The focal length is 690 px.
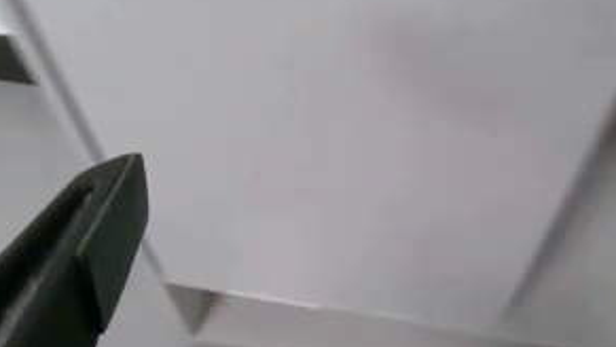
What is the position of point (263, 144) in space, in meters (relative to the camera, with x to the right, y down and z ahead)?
(-0.023, -0.015, 0.370)

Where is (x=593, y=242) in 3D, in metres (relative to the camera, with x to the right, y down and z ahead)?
(0.230, 0.055, 0.537)

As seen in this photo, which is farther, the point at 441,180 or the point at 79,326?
the point at 441,180

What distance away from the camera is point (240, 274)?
51.1 centimetres

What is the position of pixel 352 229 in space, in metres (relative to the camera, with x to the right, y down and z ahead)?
(0.028, 0.035, 0.428)

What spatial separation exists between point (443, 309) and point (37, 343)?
1.453ft

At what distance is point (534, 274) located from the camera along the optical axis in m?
0.53

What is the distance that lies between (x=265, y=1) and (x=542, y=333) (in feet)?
1.16

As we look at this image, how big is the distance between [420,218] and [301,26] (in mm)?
156

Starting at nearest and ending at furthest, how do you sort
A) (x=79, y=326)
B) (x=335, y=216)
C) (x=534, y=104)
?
(x=79, y=326), (x=534, y=104), (x=335, y=216)

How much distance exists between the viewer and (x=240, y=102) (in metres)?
0.34

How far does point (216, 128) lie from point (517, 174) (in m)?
0.16

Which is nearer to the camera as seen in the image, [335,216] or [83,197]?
[83,197]

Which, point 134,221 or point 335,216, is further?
point 335,216

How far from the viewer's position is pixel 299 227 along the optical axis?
0.44 meters

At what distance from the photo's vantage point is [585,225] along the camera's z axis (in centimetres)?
54.4

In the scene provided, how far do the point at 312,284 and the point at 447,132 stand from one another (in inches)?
8.38

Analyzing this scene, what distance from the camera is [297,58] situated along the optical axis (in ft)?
1.01

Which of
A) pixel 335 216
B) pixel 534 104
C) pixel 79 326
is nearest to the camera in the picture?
pixel 79 326

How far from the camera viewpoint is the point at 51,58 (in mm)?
341

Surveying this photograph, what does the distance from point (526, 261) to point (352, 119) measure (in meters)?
0.16

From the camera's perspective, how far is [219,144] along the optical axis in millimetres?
377

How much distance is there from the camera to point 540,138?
1.056 ft
